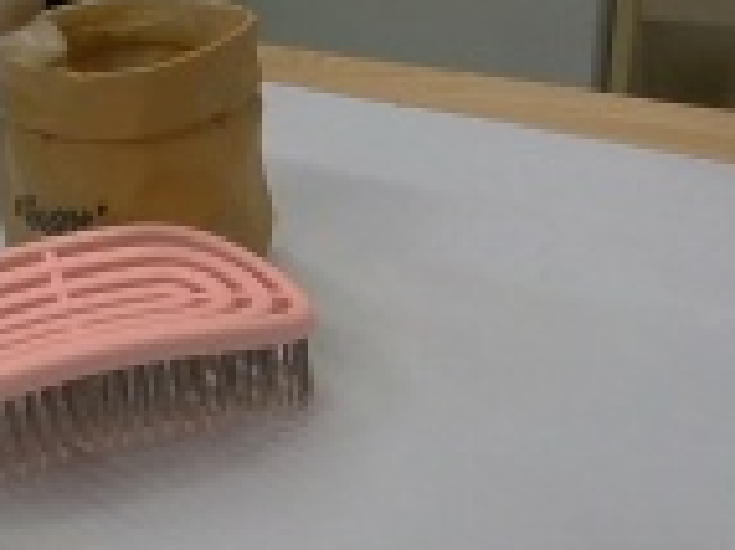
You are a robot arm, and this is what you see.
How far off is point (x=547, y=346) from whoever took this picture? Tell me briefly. Point (x=547, y=346) sits 12 inches from the camera.
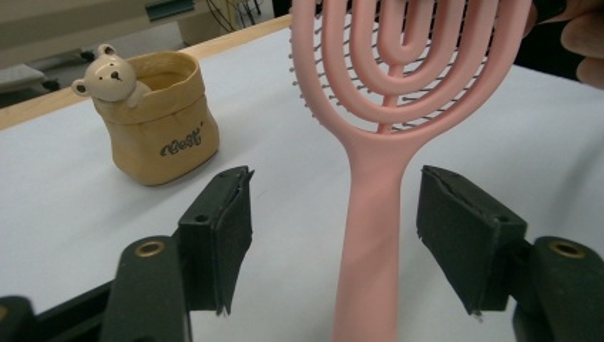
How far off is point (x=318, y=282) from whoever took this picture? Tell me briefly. Point (x=318, y=282) sits 7 inches from the camera.
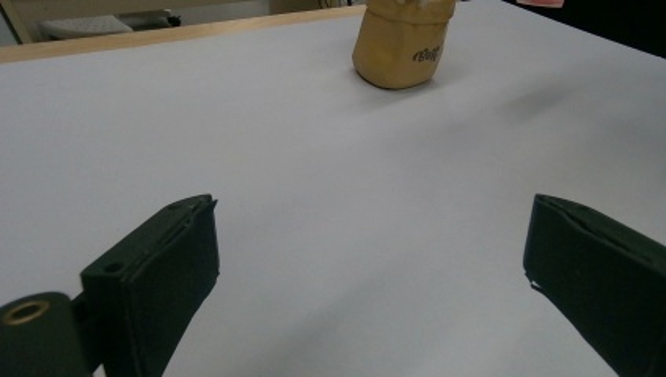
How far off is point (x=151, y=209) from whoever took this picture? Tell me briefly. Point (x=151, y=209) sits 7 inches from the camera.
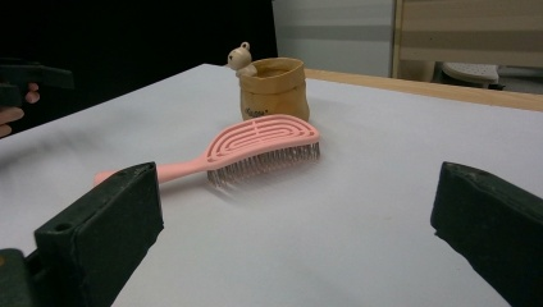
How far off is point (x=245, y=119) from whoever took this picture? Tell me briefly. Point (x=245, y=119) sits 13 inches from the camera.
